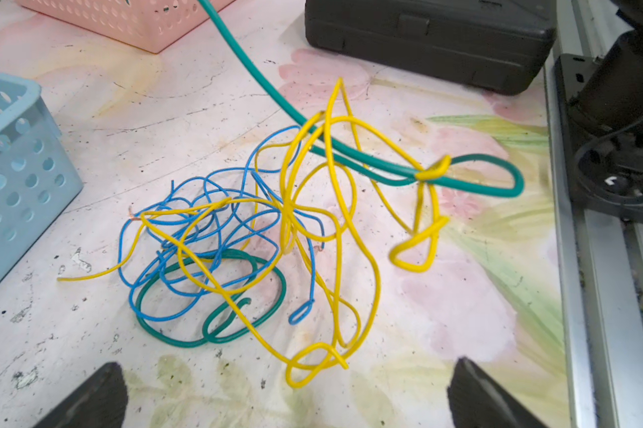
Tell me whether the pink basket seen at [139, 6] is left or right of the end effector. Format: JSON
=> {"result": "left"}
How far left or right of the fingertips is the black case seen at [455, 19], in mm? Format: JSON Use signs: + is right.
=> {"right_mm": 150}
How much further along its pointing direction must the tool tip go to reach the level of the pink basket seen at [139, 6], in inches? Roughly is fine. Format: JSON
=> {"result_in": 13}
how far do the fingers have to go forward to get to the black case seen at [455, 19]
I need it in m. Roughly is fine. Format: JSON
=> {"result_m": 0.27}
